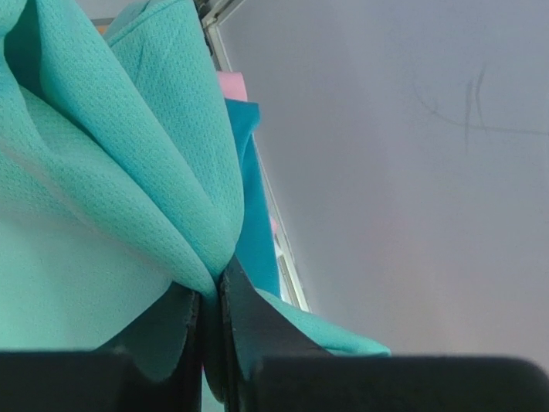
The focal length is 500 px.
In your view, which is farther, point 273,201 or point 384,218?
point 273,201

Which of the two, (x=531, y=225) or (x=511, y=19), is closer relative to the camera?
(x=511, y=19)

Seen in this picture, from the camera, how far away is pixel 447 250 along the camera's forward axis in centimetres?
39.6

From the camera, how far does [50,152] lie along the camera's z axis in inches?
3.91

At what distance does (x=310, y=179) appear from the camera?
48.6 cm

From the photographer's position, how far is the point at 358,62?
41.1 cm

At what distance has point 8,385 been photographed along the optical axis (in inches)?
1.20

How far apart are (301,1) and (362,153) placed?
0.14m

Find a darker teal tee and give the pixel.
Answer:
(257,222)

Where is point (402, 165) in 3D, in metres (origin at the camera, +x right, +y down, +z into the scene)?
(0.099, -0.032, 0.406)

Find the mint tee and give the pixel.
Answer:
(19, 187)

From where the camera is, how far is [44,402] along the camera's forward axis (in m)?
0.03

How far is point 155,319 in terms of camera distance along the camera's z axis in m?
0.09

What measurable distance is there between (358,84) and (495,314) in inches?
7.97

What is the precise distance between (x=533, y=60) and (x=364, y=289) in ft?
0.78

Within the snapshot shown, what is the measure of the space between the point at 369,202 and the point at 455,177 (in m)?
0.09

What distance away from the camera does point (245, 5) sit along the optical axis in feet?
1.60

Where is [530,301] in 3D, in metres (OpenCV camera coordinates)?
(0.171, 0.064, 0.358)
